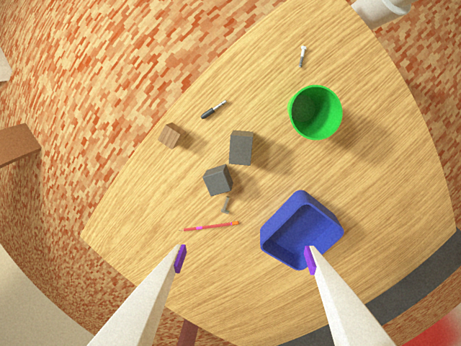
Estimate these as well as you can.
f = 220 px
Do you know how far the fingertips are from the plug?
The fingertips are 32.0cm from the plug.
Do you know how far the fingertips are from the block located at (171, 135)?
The fingertips are 32.0cm from the block located at (171, 135).
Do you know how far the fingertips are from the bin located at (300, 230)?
The fingertips are 39.4cm from the bin.
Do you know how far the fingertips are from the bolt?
The fingertips are 36.1cm from the bolt.
